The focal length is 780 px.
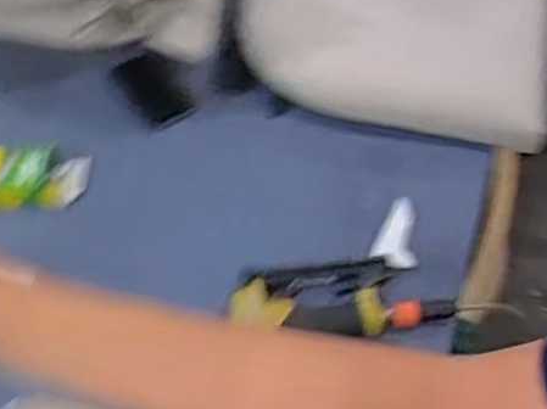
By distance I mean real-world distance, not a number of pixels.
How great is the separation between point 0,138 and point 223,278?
0.440m

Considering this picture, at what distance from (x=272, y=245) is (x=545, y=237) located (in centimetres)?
94.0

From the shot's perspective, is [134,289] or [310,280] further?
[134,289]

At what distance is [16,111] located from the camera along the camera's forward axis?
120.1cm

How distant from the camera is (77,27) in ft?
3.875

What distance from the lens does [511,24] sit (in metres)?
1.303

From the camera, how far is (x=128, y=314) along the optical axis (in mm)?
346

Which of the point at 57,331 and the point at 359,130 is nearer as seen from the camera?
the point at 57,331

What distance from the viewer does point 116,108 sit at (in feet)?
3.748

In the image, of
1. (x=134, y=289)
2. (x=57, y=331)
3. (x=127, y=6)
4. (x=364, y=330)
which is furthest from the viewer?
(x=127, y=6)

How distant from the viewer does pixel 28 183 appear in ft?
3.379

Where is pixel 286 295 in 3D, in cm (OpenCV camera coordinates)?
(1.6, 10.7, 91.0)

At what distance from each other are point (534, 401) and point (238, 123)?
2.516ft

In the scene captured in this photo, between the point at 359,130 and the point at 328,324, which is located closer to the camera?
the point at 328,324

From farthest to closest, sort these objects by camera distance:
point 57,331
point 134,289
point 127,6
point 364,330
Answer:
1. point 127,6
2. point 134,289
3. point 364,330
4. point 57,331

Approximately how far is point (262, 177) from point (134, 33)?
1.029ft

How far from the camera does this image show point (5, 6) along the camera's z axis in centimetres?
119.4

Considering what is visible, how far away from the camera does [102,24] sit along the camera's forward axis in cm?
115.3

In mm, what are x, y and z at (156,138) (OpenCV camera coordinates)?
(-166, -94, 1101)

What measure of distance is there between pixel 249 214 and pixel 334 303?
0.213m

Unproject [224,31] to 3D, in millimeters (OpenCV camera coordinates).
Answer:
(-75, -266, 1195)

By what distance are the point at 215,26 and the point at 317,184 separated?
31.6 centimetres

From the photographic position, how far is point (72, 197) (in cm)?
104.6
